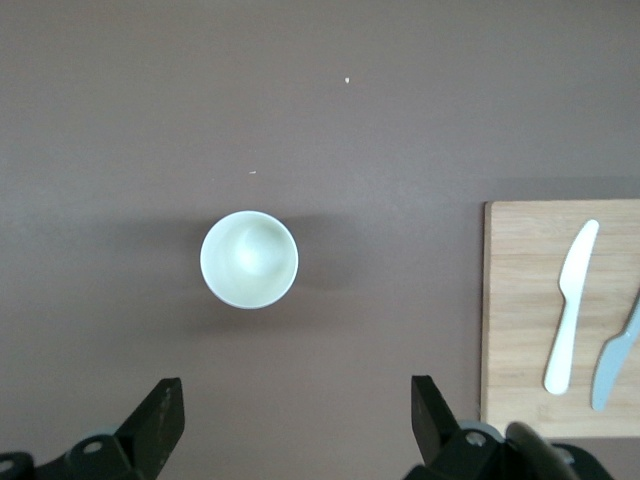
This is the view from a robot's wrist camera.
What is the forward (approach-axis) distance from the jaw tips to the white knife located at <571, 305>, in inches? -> 7.9 inches.
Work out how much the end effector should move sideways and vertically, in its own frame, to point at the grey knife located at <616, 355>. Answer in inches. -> Right 11.8 inches, down 3.0 inches.
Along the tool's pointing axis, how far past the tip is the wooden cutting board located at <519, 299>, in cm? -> 20.5 centimetres.
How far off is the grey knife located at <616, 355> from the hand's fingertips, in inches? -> 14.5 inches.
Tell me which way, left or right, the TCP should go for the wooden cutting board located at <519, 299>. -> Right.
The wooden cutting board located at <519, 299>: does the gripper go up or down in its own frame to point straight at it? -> Down.
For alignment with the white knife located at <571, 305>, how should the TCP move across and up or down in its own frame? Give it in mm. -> Right 253 millimetres, down 26 millimetres.
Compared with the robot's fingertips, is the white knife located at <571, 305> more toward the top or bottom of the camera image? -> Top.
